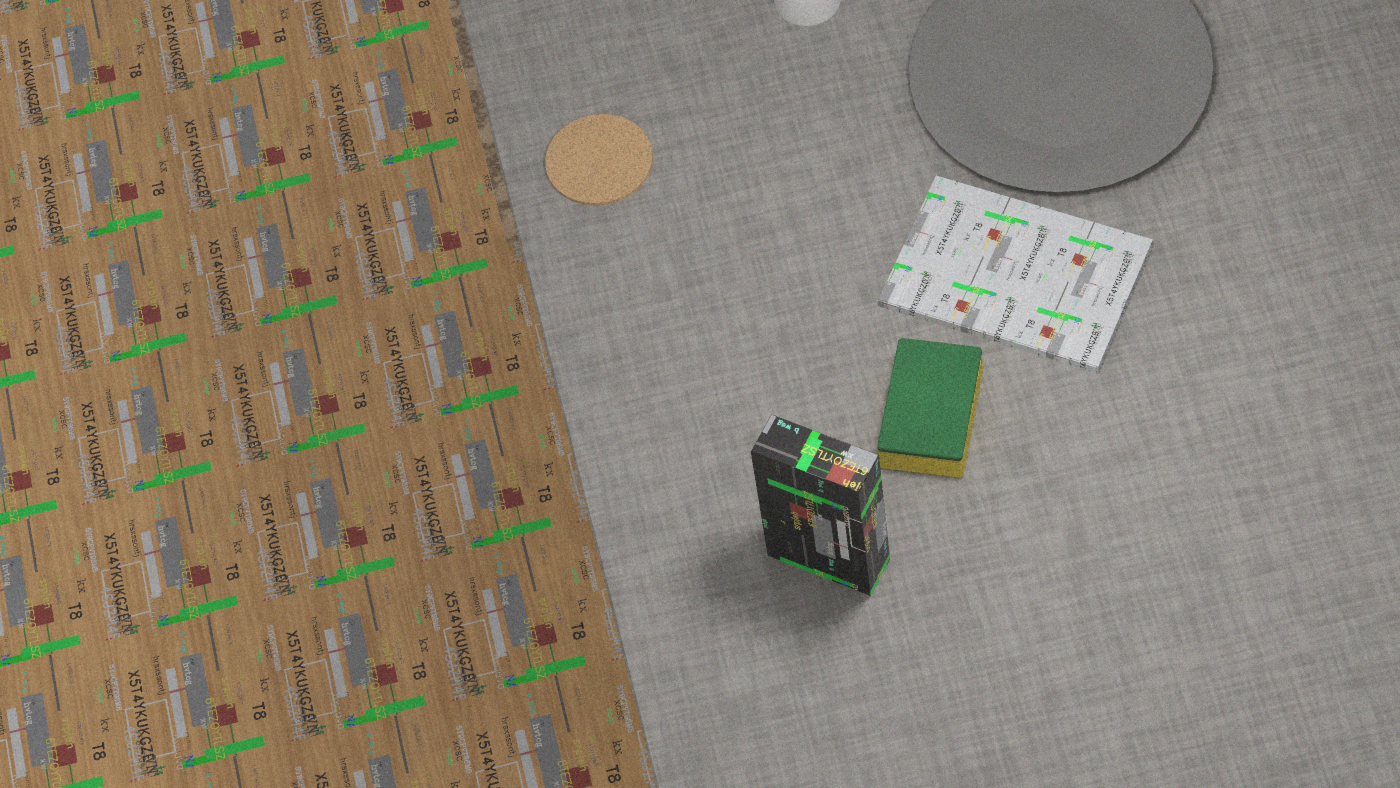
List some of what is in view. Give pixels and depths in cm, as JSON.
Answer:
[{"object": "sponge", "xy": [930, 407], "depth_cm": 324.0}, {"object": "plate", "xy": [1060, 86], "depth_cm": 343.1}]

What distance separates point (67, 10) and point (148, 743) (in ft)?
3.172

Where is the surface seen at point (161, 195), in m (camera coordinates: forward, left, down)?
(4.394, 0.606, -0.223)

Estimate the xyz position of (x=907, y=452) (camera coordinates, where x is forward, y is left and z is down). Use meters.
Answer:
(3.221, -0.171, 0.048)

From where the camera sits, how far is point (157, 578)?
4138mm

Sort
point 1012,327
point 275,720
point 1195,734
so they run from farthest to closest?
1. point 275,720
2. point 1012,327
3. point 1195,734

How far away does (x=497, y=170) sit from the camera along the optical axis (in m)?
4.200

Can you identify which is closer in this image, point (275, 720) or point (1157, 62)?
point (1157, 62)

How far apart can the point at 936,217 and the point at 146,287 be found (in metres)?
1.266

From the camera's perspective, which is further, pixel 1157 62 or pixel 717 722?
pixel 1157 62

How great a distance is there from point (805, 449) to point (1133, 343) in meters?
0.370

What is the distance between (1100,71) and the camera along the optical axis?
11.272 feet

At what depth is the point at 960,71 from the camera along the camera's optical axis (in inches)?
135.65

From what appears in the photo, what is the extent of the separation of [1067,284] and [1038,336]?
0.057m

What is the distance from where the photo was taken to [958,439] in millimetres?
3221

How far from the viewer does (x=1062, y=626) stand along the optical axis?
316.2 cm

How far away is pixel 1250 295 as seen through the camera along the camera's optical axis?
130.20 inches

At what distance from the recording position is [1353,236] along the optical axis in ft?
10.918
